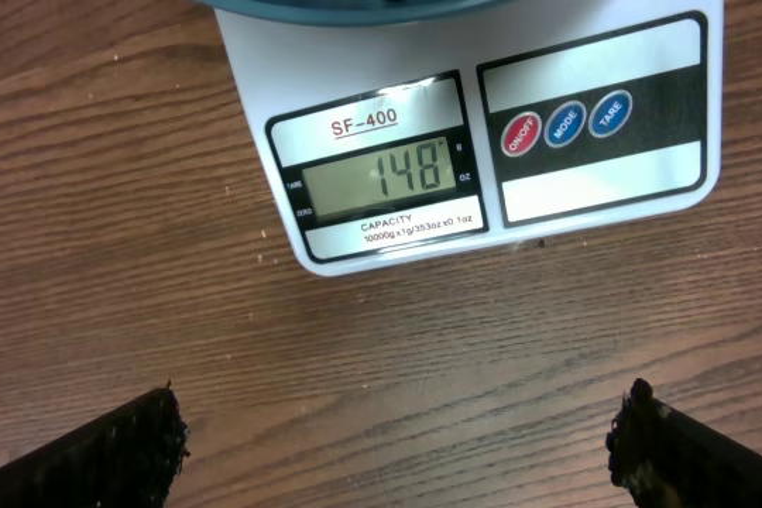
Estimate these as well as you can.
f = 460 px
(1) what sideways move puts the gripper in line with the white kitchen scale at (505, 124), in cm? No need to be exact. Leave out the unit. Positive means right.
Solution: +3
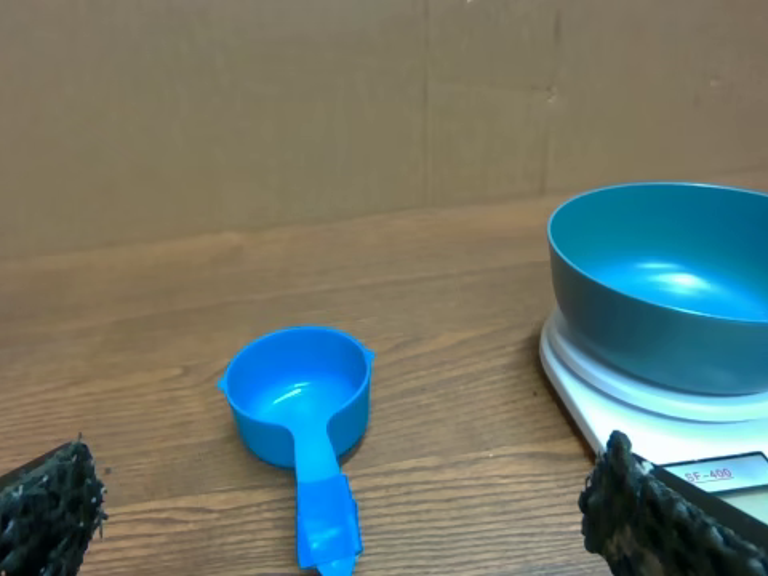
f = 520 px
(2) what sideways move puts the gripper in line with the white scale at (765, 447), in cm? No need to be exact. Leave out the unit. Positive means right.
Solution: +21
